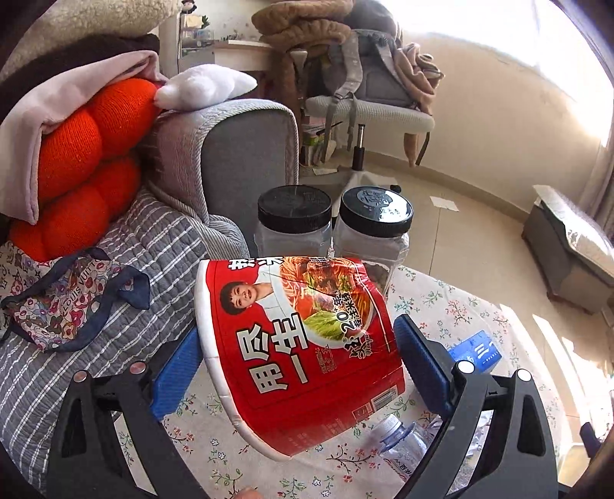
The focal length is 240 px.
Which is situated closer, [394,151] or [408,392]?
[408,392]

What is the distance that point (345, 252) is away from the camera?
0.943ft

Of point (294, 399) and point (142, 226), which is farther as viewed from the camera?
point (142, 226)

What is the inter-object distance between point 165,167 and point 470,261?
3.432 feet

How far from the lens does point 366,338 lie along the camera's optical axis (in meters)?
0.100

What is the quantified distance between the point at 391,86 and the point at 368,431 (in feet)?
3.164

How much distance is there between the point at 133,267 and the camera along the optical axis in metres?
0.224

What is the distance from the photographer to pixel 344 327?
100 millimetres

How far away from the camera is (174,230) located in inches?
10.80

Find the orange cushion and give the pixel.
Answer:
[83,161]

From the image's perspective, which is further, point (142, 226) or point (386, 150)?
point (386, 150)

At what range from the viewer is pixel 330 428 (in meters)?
0.087

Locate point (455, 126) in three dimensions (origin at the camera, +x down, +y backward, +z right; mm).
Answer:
(-806, -1094, 962)

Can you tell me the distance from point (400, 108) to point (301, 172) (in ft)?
2.383

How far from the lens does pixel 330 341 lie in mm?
96

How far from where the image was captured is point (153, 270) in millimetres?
244

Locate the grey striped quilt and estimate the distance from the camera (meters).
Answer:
[153,253], 0.253 meters

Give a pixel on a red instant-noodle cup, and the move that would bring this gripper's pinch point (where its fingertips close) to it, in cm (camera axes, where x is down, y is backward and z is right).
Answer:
(302, 346), offset (0.3, 3.7, 0.0)

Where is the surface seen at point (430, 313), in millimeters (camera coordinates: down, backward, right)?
(93, -328, 203)

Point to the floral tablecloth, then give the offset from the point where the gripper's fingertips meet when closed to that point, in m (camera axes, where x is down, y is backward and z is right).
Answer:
[442, 303], offset (0.046, -0.209, 0.233)

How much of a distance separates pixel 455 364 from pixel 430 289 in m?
0.341
